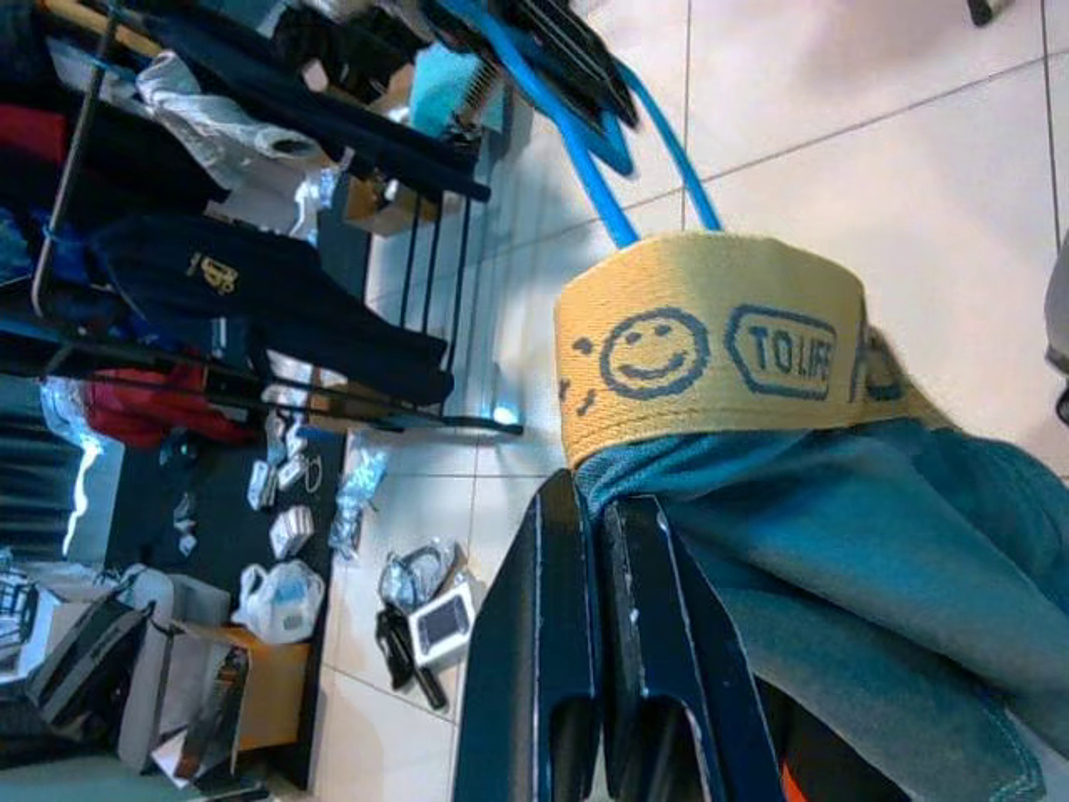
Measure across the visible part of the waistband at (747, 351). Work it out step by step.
Physical span ~ 3.1 cm
Endpoints: (735, 236), (756, 430)
Apparent span = sqrt((756 - 735)**2 + (430 - 236)**2) = 195 px
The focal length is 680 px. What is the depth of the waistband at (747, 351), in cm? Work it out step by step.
Distance from the camera = focal length * physical span / apparent span = 680 * 3.1 / 195 = 10.8 cm
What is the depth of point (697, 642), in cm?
7.2
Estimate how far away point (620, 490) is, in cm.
9.5
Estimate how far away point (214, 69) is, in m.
1.119
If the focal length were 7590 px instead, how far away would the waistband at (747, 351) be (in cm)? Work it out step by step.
Distance from the camera = focal length * physical span / apparent span = 7590 * 3.1 / 195 = 120.7 cm
